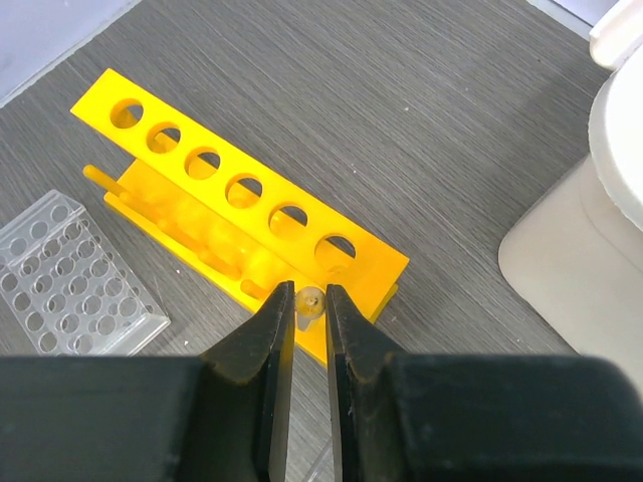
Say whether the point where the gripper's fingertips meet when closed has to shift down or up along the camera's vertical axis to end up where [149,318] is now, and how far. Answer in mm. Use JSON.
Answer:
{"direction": "down", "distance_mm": 33}

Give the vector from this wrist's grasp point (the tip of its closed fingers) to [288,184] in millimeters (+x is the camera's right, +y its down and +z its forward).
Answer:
(-13, -52, 74)

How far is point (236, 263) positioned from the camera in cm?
29.4

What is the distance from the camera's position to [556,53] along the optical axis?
1.101 ft

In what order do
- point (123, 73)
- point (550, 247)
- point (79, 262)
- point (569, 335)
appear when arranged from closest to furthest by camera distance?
point (550, 247) < point (569, 335) < point (79, 262) < point (123, 73)

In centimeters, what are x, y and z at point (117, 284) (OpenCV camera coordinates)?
(-14.1, 2.8, 27.8)

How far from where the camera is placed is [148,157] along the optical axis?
9.29 inches

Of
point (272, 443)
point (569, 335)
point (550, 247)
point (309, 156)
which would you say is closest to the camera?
point (272, 443)

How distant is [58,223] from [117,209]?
42mm

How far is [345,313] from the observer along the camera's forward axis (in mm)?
109

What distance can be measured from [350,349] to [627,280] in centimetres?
16.0

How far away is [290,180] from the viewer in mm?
324

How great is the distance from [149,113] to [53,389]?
245 mm

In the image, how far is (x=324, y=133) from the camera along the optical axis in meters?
0.333

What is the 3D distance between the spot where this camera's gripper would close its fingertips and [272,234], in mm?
74

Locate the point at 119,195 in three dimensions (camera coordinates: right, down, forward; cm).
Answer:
(-13.7, -3.5, 27.3)

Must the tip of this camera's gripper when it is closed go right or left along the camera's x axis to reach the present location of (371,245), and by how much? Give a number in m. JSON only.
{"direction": "right", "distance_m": 0.031}

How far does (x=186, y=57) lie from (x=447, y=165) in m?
0.257

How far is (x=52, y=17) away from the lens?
381 mm

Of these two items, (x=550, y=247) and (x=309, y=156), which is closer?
(x=550, y=247)

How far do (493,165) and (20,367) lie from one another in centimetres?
33.4

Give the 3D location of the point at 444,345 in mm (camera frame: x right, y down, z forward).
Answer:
(92, 72, 281)

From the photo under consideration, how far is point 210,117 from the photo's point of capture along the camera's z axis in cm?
34.5

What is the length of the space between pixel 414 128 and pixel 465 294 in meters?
0.142

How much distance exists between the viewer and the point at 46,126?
1.170 feet

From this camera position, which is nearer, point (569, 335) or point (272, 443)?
point (272, 443)

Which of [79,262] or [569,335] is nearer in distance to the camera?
[569,335]
